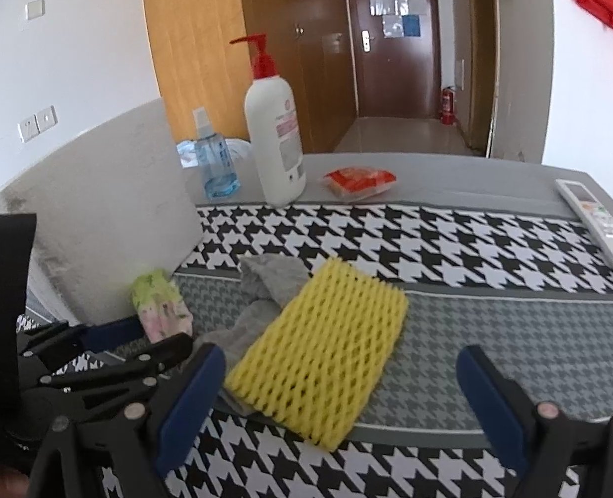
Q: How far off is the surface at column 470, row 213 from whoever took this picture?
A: 28.5 cm
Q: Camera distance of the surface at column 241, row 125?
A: 140.4 cm
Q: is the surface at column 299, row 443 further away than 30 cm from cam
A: no
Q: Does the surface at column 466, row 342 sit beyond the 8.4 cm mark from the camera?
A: yes
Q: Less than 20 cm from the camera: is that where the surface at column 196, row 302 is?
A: no
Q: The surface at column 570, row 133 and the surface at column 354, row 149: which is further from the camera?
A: the surface at column 354, row 149
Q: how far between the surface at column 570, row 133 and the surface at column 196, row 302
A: 138.1 cm
